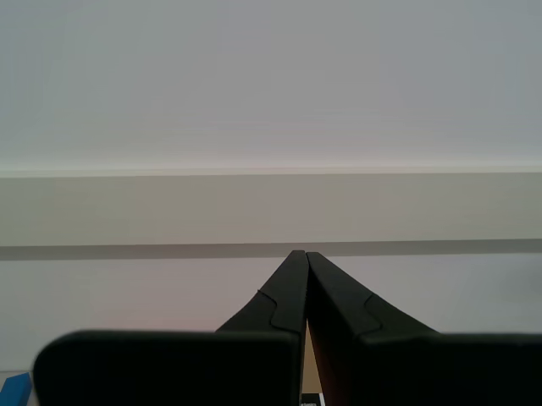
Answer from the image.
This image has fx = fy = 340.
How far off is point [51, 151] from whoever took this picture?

30.4 centimeters

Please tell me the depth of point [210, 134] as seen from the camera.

30.6 centimeters

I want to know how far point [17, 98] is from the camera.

29.0 centimeters

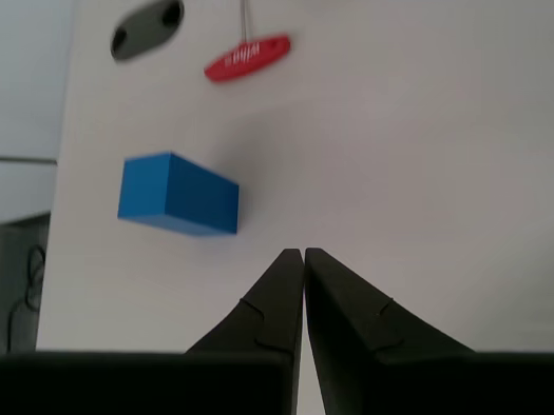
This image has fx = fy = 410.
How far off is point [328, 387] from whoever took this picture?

8.1 centimeters

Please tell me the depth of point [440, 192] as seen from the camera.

25.6 centimeters

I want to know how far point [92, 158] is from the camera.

41.5 centimeters

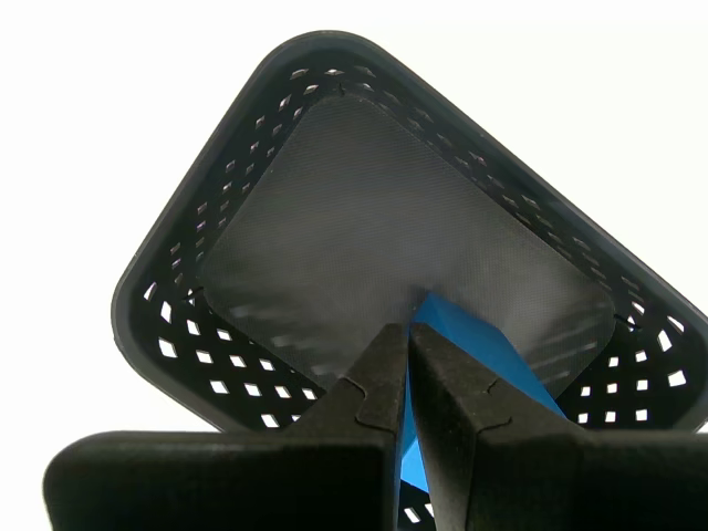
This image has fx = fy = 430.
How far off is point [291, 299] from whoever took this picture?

20.8 centimeters

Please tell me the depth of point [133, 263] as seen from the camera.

14.2 centimeters

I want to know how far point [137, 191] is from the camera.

20.0 centimeters

